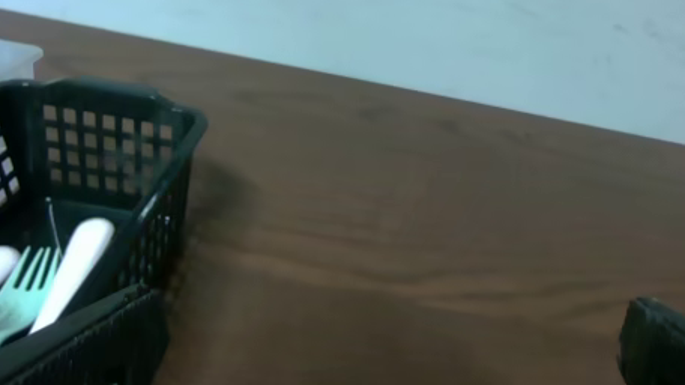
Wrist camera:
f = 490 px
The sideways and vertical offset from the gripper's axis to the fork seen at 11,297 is 206 mm left and 109 mm down.
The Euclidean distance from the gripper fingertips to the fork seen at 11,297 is 268 mm.
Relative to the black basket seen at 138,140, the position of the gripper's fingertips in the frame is lower.
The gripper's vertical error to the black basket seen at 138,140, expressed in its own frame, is 55 mm down.
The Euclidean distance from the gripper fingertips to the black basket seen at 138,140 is 282 mm.
